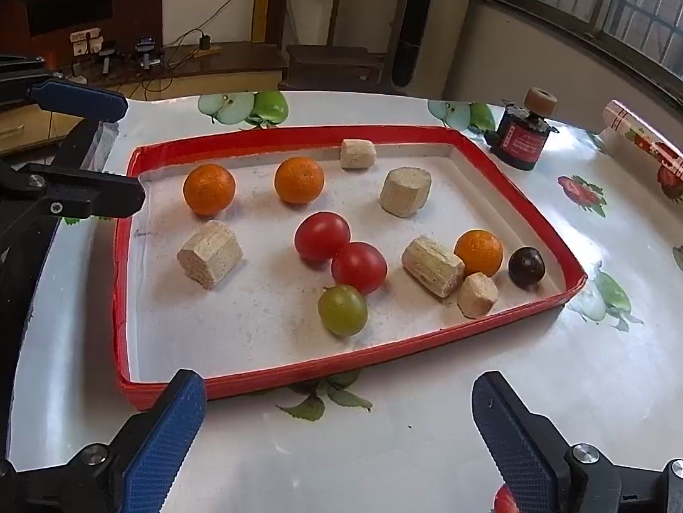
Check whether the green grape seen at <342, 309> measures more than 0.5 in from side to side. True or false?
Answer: True
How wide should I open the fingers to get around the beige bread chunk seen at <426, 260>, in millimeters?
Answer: 26 mm or so.
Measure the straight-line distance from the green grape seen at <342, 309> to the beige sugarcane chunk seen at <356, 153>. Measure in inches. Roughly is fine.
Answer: Best guess: 6 in.
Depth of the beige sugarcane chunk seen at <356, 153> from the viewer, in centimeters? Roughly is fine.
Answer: Looks like 31 cm.
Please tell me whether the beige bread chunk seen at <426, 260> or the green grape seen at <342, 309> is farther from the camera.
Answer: The beige bread chunk.
